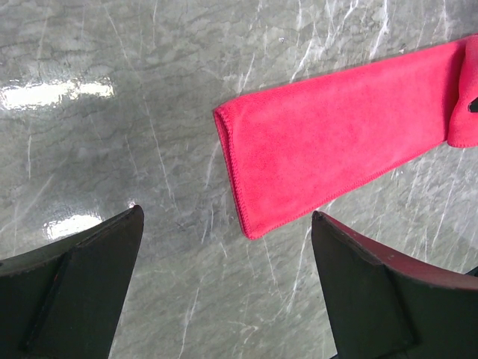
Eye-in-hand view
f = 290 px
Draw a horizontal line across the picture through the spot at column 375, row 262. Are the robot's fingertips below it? no
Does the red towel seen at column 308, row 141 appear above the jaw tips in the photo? yes
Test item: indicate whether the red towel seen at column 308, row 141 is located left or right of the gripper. right
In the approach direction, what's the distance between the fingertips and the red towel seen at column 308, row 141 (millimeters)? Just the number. 150
